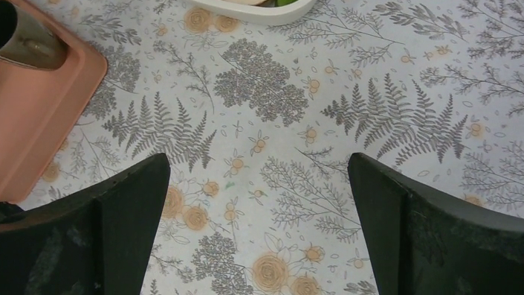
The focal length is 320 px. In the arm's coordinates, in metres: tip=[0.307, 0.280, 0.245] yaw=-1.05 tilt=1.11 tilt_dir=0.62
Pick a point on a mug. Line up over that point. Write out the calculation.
Mug: at (6, 35)
Spot straight below the gripper: (299, 180)
Error right in the image ≈ -0.335 m
Error up in the image ≈ 0.169 m
Image right, in the arm's axes = (cos(yaw), sin(yaw)) = (cos(-1.05), sin(-1.05)) = (0.498, -0.867)
Image up, in the arm's axes = (-sin(yaw), cos(yaw)) = (0.867, 0.498)
Move = error right × image right + error up × image up = -0.335 × (0.498, -0.867) + 0.169 × (0.867, 0.498) = (-0.020, 0.375) m
Goal = tip + move = (0.307, 0.280) + (-0.020, 0.375) = (0.287, 0.655) m
Distance to move = √((-0.020)² + 0.375²) = 0.376 m
Lined up before the move (within 0.02 m)? 0.376 ≥ 0.02, so no
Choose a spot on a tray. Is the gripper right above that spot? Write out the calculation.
Tray: at (6, 129)
Spot straight below the gripper: (299, 180)
Error right in the image ≈ -0.392 m
Error up in the image ≈ 0.070 m
Image right, in the arm's axes = (cos(yaw), sin(yaw)) = (cos(-1.05), sin(-1.05)) = (0.498, -0.867)
Image up, in the arm's axes = (-sin(yaw), cos(yaw)) = (0.867, 0.498)
Move = error right × image right + error up × image up = -0.392 × (0.498, -0.867) + 0.070 × (0.867, 0.498) = (-0.135, 0.375) m
Goal = tip + move = (0.307, 0.280) + (-0.135, 0.375) = (0.172, 0.655) m
Distance to move = √((-0.135)² + 0.375²) = 0.399 m
Lined up (within 0.02 m)? 0.399 ≥ 0.02, so no
